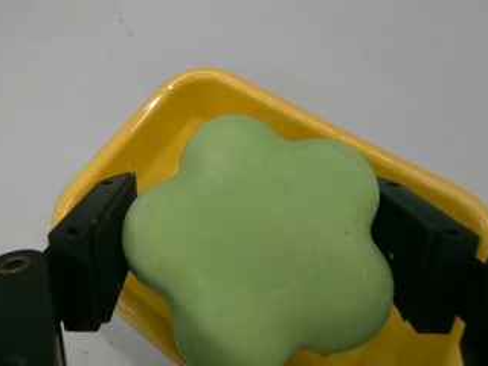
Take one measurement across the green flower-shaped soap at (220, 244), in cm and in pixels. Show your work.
Real size ≈ 4.8 cm
Endpoints: (128, 259), (371, 222)
Apparent size = √((371 - 128)² + (259 - 222)²) = 246 px
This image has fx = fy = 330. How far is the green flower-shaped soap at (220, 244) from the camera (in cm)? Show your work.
Depth = focal length · real size / apparent size = 330 · 4.8 / 246 = 6.4 cm
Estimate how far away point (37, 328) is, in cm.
4.9
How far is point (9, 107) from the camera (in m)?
0.18
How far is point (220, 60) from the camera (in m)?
0.18
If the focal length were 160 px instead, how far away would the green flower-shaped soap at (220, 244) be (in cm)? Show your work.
Depth = focal length · real size / apparent size = 160 · 4.8 / 246 = 3.1 cm
